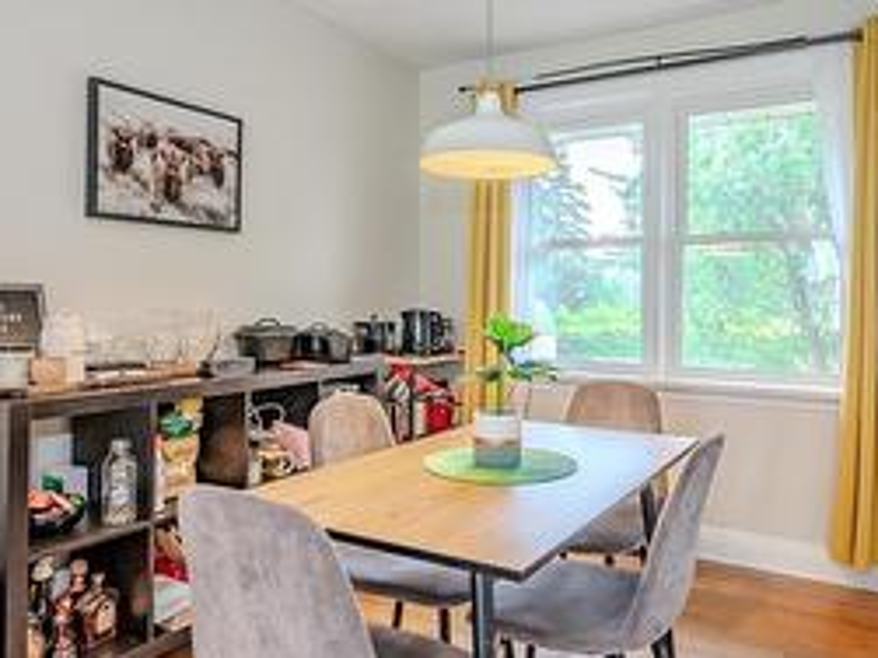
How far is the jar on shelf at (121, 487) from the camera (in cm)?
214.3
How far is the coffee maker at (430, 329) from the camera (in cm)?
360.5
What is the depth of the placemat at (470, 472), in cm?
181.6
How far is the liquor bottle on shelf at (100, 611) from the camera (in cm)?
212.6
